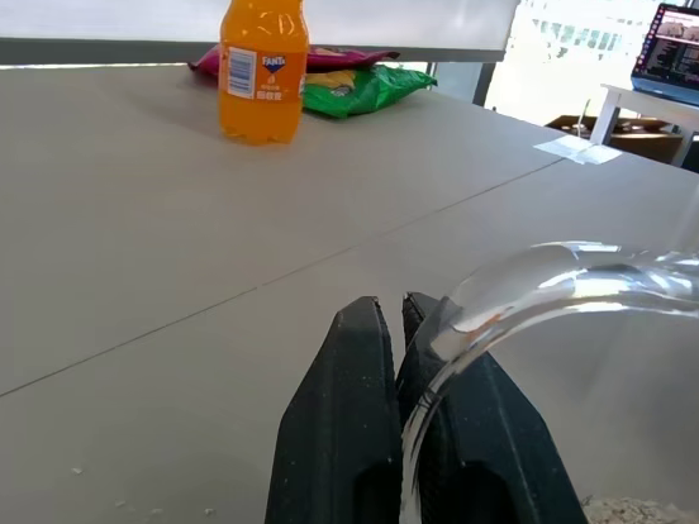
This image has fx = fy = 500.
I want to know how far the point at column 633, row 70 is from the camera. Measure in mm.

Around 1311 mm.

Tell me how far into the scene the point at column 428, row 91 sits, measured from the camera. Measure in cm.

Around 68.3 cm.

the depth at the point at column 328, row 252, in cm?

Around 25.3 cm.

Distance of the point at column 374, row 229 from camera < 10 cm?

Nope.

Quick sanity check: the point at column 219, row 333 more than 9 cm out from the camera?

Yep.

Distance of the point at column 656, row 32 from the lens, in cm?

Around 125.5 cm.

